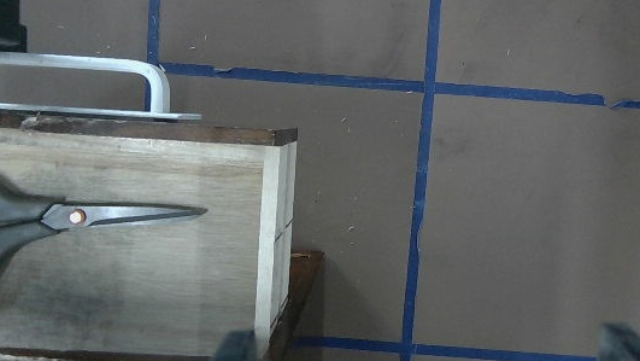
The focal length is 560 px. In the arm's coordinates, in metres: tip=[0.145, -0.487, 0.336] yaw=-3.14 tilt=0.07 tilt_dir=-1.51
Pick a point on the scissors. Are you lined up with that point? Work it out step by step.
Scissors: at (24, 217)
Going straight down, the gripper lands at: (401, 191)
Error right in the picture ≈ -0.232 m
Error up in the picture ≈ 0.009 m (measured in the arm's xy plane; from this camera angle, the point appears below the landing spot)
Picture right, in the arm's axes = (cos(yaw), sin(yaw)) = (cos(-3.14), sin(-3.14)) = (-1.000, -0.002)
Picture up, in the arm's axes = (-sin(yaw), cos(yaw)) = (0.002, -1.000)
Move = error right × picture right + error up × picture up = -0.232 × (-1.000, -0.002) + 0.009 × (0.002, -1.000) = (0.232, -0.009) m
New position = tip + move = (0.145, -0.487) + (0.232, -0.009) = (0.377, -0.496) m
Distance to move = √(0.232² + (-0.009)²) = 0.232 m
Lined up (within 0.02 m)? 0.232 ≥ 0.02, so no
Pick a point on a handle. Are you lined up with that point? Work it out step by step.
Handle: at (153, 75)
Going straight down, the gripper lands at: (401, 191)
Error right in the picture ≈ -0.171 m
Error up in the picture ≈ 0.098 m
Picture right, in the arm's axes = (cos(yaw), sin(yaw)) = (cos(-3.14), sin(-3.14)) = (-1.000, -0.002)
Picture up, in the arm's axes = (-sin(yaw), cos(yaw)) = (0.002, -1.000)
Move = error right × picture right + error up × picture up = -0.171 × (-1.000, -0.002) + 0.098 × (0.002, -1.000) = (0.171, -0.098) m
New position = tip + move = (0.145, -0.487) + (0.171, -0.098) = (0.316, -0.585) m
Distance to move = √(0.171² + (-0.098)²) = 0.197 m
Lined up (within 0.02 m)? 0.197 ≥ 0.02, so no
